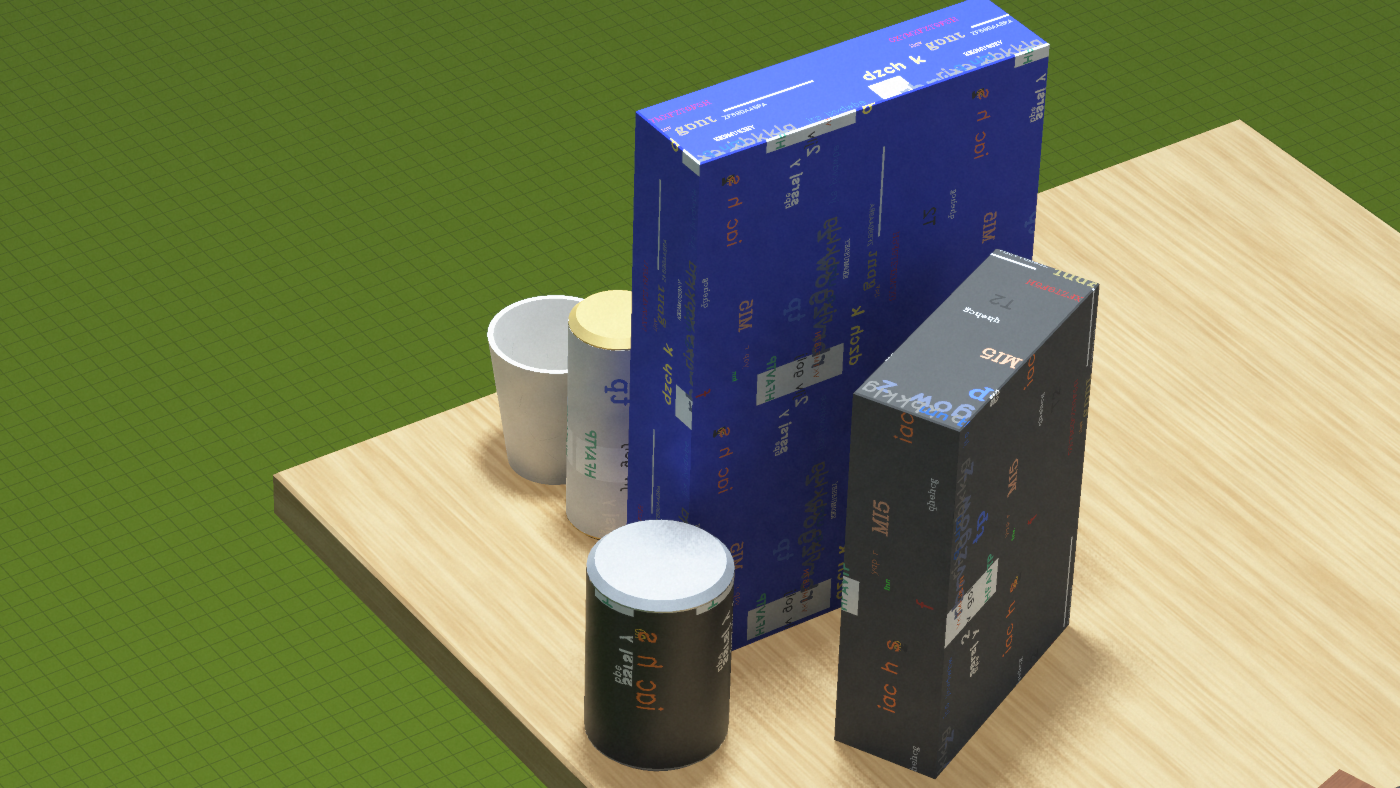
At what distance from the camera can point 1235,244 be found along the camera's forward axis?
9.332ft

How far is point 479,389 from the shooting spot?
433.3 centimetres

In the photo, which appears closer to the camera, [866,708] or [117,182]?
[866,708]

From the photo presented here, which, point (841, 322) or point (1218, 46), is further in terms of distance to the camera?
point (1218, 46)

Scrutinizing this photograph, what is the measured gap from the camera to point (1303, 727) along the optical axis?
2.480 meters

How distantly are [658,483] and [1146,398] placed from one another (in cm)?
37.5

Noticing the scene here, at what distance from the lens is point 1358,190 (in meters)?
4.639

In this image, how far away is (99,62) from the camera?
476.9 cm

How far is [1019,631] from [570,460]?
268mm

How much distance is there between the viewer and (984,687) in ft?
8.064

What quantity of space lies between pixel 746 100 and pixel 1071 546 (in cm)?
31.4

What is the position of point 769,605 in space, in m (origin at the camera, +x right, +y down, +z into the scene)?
(0.036, 0.111, 2.516)

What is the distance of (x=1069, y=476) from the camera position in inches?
97.20

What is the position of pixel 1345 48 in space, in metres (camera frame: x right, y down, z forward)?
(0.651, -0.349, 4.853)

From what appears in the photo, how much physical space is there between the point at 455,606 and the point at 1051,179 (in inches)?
85.54

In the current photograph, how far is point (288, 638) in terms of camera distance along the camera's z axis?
4033 millimetres

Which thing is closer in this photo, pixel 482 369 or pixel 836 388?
pixel 836 388

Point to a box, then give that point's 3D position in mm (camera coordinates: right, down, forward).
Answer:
(963, 510), at (129, 57, 2349)
